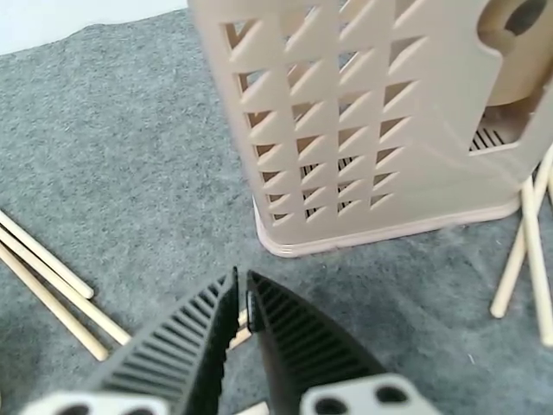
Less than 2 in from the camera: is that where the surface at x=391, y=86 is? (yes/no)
no
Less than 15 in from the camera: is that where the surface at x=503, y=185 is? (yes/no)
yes
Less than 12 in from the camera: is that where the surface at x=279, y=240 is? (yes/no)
yes
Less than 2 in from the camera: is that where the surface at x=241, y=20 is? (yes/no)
no
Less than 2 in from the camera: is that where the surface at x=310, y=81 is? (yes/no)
no
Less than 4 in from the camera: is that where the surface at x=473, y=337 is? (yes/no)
no
